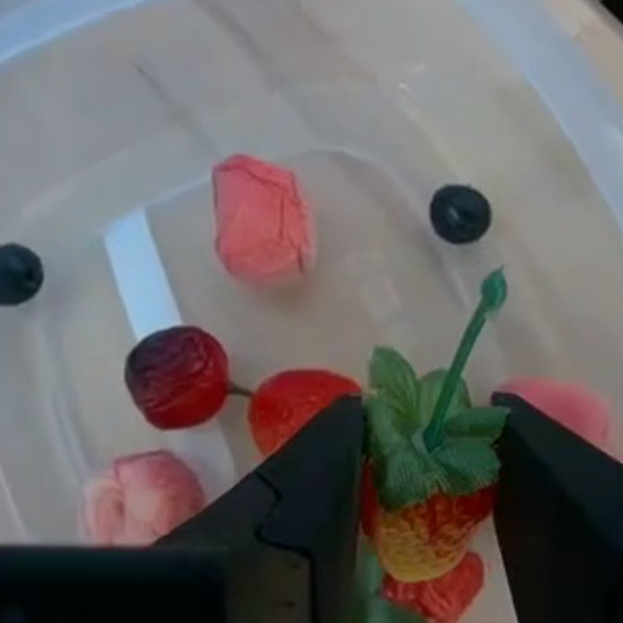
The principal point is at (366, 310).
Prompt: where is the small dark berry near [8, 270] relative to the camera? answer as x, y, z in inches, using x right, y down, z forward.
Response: (-3.5, -0.4, 6.2)

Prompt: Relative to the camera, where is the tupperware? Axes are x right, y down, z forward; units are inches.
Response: (-3.8, -2.1, 7.2)

